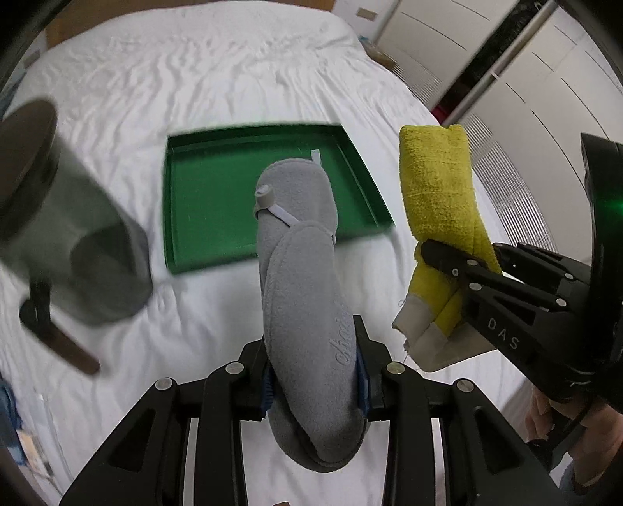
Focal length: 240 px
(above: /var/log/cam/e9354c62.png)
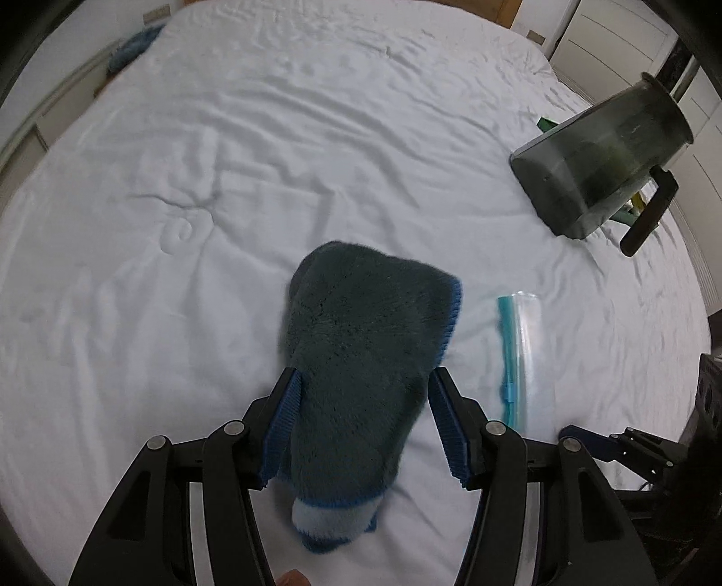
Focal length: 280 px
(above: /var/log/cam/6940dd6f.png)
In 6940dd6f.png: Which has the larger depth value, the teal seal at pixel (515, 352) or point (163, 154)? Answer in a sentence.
Of the teal seal at pixel (515, 352) and point (163, 154), the camera is farther from point (163, 154).
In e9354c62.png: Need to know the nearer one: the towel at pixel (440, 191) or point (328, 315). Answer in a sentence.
When the towel at pixel (440, 191) and point (328, 315) are compared by distance to the camera, the closer is point (328, 315).
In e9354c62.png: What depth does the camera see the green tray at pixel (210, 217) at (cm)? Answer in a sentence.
Relative to the camera, the green tray at pixel (210, 217) sits at a depth of 29.0 centimetres.
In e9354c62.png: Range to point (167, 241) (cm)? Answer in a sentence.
Relative to the camera, point (167, 241) sits at a depth of 24.9 centimetres.
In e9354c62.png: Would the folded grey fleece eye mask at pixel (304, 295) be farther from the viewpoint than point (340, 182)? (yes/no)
No.
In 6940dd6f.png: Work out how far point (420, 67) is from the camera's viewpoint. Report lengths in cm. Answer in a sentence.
The depth of point (420, 67) is 34.7 centimetres.
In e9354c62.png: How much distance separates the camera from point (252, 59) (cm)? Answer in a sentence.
Looking through the camera, point (252, 59) is about 47.2 centimetres away.
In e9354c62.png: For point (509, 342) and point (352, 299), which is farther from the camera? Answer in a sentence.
Ranking point (509, 342) and point (352, 299) by depth, the farther comes out as point (352, 299).
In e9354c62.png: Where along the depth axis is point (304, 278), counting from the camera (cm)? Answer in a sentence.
Point (304, 278) has a depth from the camera of 8.5 centimetres.
